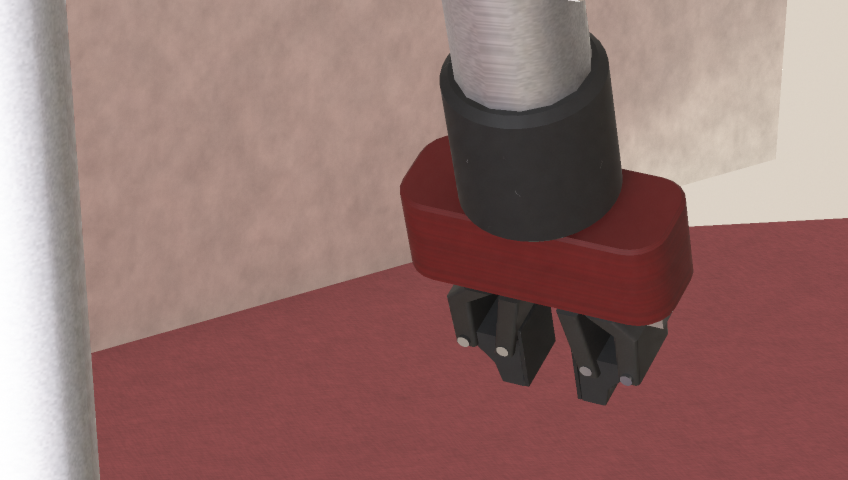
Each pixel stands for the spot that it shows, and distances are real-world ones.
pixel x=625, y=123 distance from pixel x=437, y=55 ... 0.6m
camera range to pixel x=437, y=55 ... 5.8m
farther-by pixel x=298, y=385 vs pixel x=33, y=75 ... 4.4m
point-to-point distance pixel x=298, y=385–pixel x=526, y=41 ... 4.1m
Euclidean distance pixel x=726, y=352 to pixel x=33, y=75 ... 4.7m
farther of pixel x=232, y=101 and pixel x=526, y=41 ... pixel x=232, y=101
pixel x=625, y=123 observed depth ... 6.2m
